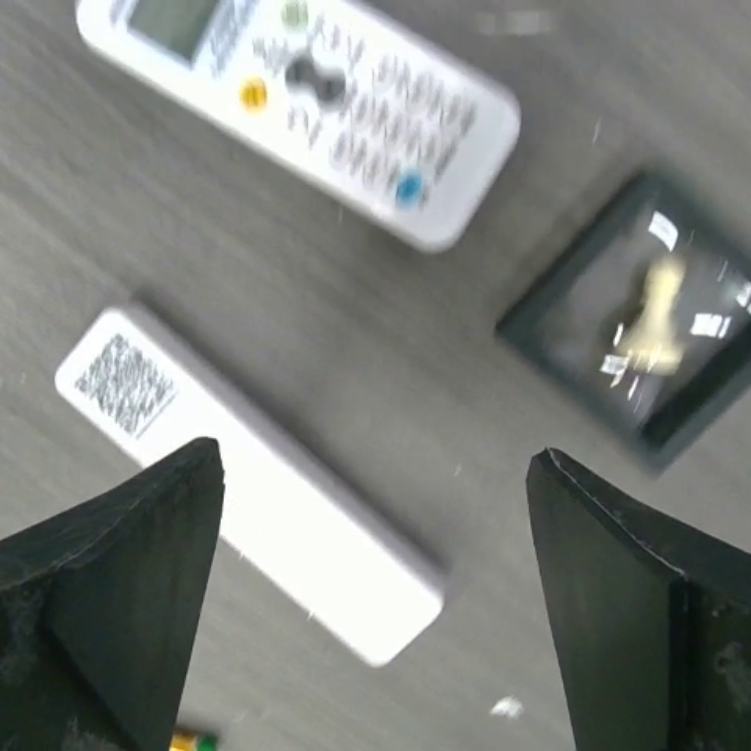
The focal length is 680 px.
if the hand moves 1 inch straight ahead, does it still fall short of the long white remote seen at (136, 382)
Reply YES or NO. YES
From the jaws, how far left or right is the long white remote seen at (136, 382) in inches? 3.1 inches left
